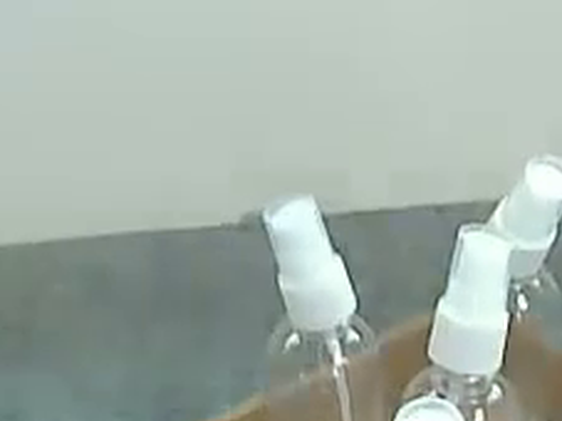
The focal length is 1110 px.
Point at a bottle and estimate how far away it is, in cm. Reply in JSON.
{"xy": [323, 362], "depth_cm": 37.2}
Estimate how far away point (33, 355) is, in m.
0.513
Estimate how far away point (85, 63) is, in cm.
52.8
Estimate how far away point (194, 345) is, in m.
0.512
